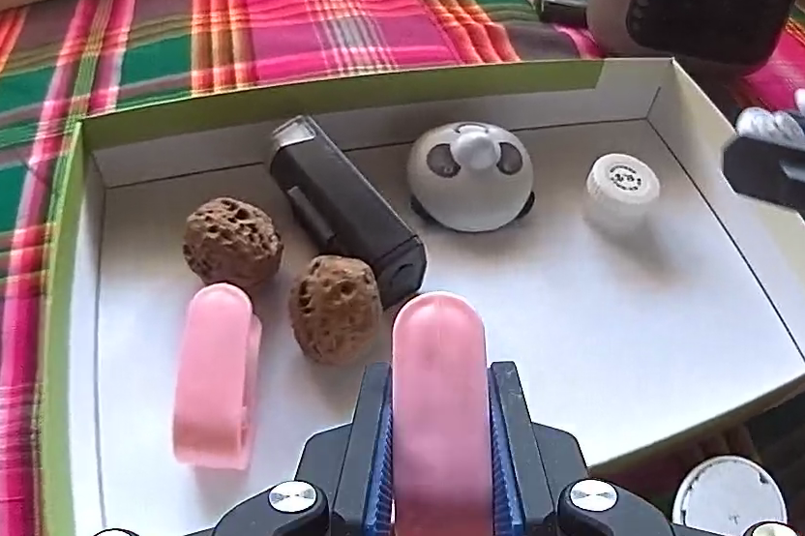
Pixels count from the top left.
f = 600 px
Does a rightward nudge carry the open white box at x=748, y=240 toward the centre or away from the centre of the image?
away from the centre
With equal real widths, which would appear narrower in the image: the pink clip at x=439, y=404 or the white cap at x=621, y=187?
the white cap
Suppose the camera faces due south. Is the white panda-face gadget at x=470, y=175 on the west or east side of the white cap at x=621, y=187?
east
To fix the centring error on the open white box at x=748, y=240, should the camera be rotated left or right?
right
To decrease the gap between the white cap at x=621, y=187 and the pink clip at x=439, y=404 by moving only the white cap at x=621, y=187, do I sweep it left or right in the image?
left
